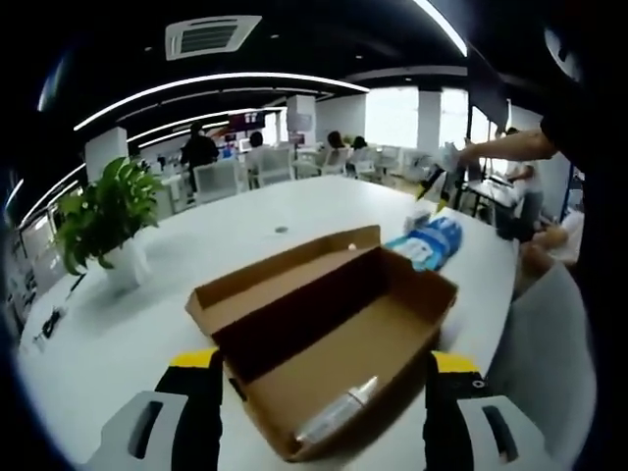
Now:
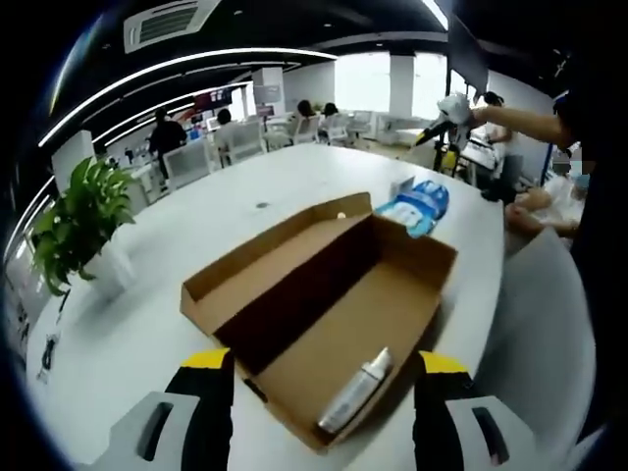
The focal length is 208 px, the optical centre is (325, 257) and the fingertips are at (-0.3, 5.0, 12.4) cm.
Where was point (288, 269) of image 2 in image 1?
[292, 288]
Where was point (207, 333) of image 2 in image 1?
[206, 333]
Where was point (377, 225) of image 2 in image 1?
[384, 258]
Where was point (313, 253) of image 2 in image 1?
[316, 277]
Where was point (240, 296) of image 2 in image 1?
[245, 307]
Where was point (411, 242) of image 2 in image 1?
[415, 276]
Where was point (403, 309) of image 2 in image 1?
[398, 341]
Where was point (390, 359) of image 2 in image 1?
[376, 387]
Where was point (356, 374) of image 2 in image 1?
[342, 396]
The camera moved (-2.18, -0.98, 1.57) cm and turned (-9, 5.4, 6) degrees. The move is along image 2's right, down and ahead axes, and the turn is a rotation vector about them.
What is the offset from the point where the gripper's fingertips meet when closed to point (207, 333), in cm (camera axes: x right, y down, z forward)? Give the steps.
Same point in image 1: (206, 333)
Lens distortion: too large to triangulate
Estimated depth: about 17.7 cm
Right of the camera: about -11.9 cm
Down from the camera: about 7.6 cm
From the fingertips = (right, down, depth) - fingertips = (-11.9, 7.6, 17.7) - (-0.3, 5.0, 12.4) = (-11.6, 2.6, 5.3) cm
Between the fingers? no
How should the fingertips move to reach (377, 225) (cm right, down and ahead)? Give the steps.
Same point in image 1: (384, 258)
Lens distortion: small
With the camera's turn undone = (384, 258) rotated by (9, -5.4, -6) degrees = (362, 220)
Disparity in x = 362 - 377 = -15 px
Pixels from centre = 362 - 325 = 37 px
Depth = (focal length * move right - pixels from centre * move ahead) / disparity = (208 * (-2.18) - 37 * 1.57) / (-15) = (-453.44 - 58.09) / (-15) = -511.53 / (-15) = 34.1 cm
Right of the camera: about 8.8 cm
Down from the camera: about -5.5 cm
From the fingertips = (right, down, depth) - fingertips = (8.8, -5.5, 34.1) - (-0.3, 5.0, 12.4) = (9.1, -10.5, 21.7) cm
Between the fingers? no
